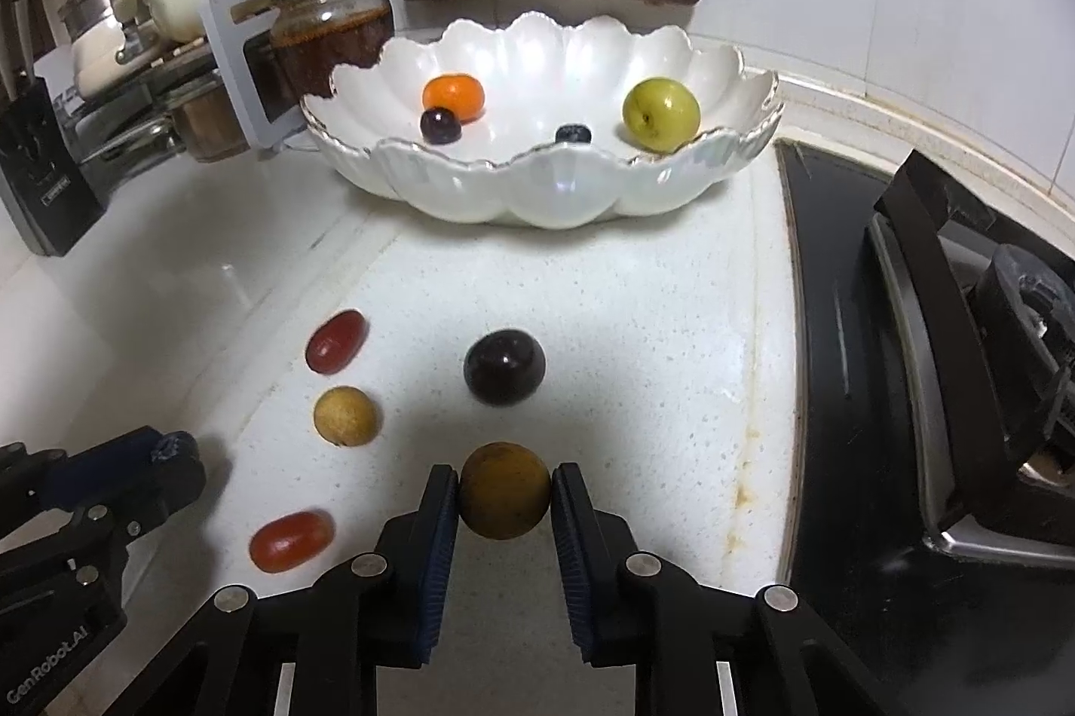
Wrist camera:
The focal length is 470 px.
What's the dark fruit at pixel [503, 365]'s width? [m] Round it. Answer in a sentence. The span of the dark fruit at pixel [503, 365] from edge to edge is 0.03 meters.
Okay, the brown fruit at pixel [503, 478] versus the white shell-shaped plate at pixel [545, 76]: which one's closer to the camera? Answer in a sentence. In the comparison between the brown fruit at pixel [503, 478] and the white shell-shaped plate at pixel [545, 76], the closer to the camera is the brown fruit.
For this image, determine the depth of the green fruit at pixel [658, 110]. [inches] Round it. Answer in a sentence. The distance between the lens and the green fruit at pixel [658, 110] is 9 inches.
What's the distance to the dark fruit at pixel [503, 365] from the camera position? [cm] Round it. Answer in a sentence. The camera is separated from the dark fruit at pixel [503, 365] by 16 centimeters.
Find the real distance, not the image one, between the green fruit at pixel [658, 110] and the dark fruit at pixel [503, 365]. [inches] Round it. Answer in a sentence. The distance separating the green fruit at pixel [658, 110] and the dark fruit at pixel [503, 365] is roughly 7 inches.
